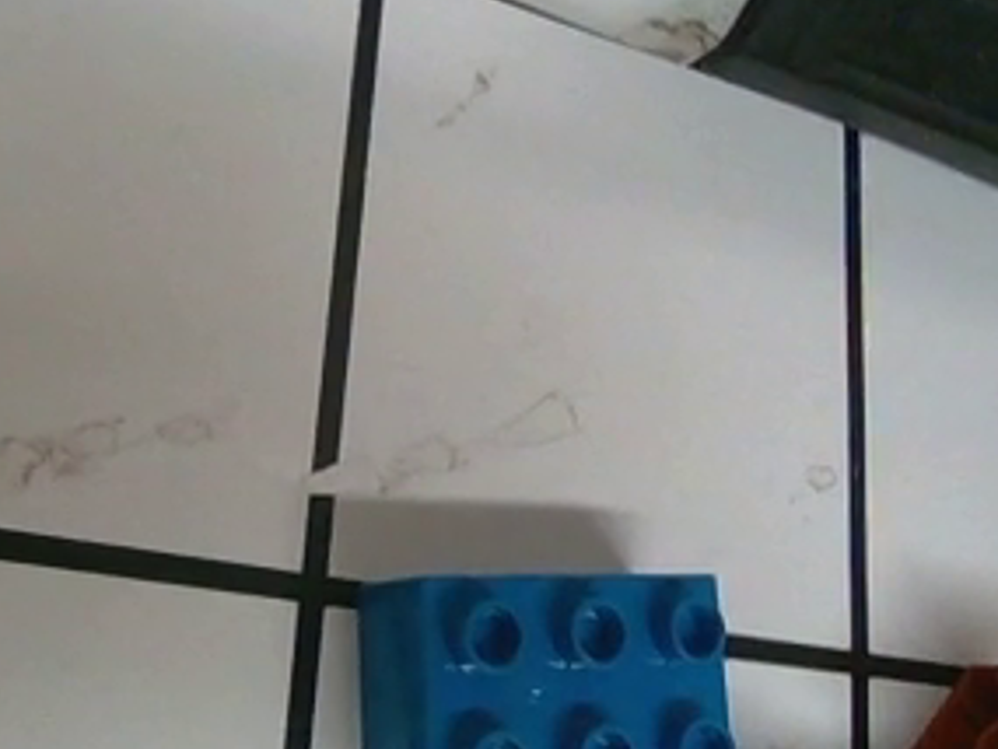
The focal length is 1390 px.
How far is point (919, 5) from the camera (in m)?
0.209
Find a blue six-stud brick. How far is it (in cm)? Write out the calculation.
Pixel: (551, 701)
Opposite edges: (363, 707), (727, 698)
Apparent span = sqrt((727 - 363)^2 + (707 - 698)^2) = 364 px
True span ≈ 5.0 cm
Depth = focal length * true span / apparent span = 1390 * 5.0 / 364 = 19.1 cm
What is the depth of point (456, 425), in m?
0.204
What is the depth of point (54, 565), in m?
0.173
